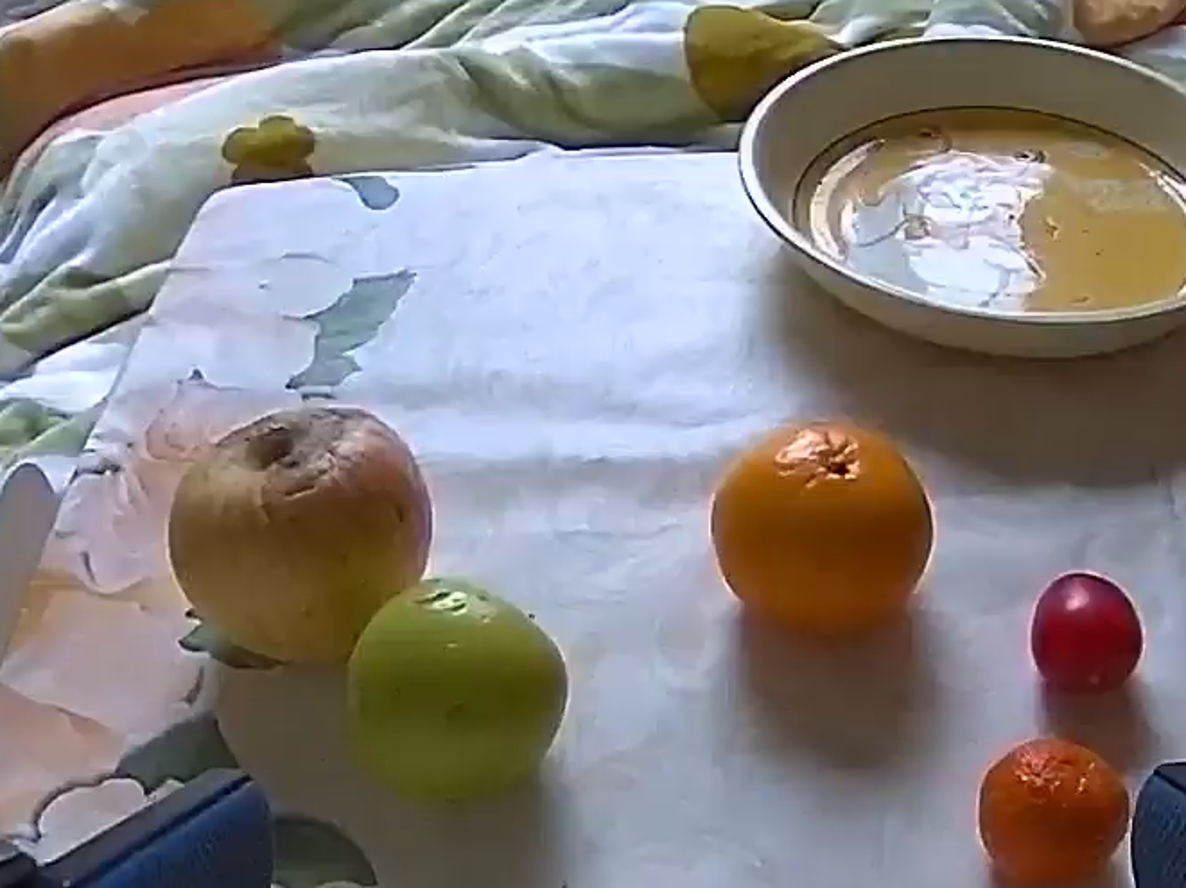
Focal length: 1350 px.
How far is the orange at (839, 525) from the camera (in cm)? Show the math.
Actual size: about 5.6 cm
Opposite edges: (711, 525), (932, 525)
Size in the image = 932 - 711 = 221 px
Depth = focal length * actual size / size in the image = 1350 * 5.6 / 221 = 34.2 cm
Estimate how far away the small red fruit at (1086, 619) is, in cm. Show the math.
Actual size: about 3.0 cm
Opposite edges: (1086, 573), (1086, 689)
Size in the image = 689 - 573 = 116 px
Depth = focal length * actual size / size in the image = 1350 * 3.0 / 116 = 34.9 cm
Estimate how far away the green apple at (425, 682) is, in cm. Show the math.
Actual size: about 5.1 cm
Opposite edges: (353, 649), (551, 742)
Size in the image = sqrt((551 - 353)^2 + (742 - 649)^2) = 219 px
Depth = focal length * actual size / size in the image = 1350 * 5.1 / 219 = 31.4 cm
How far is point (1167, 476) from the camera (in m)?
0.390
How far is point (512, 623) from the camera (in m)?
0.312
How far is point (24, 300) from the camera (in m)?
0.794
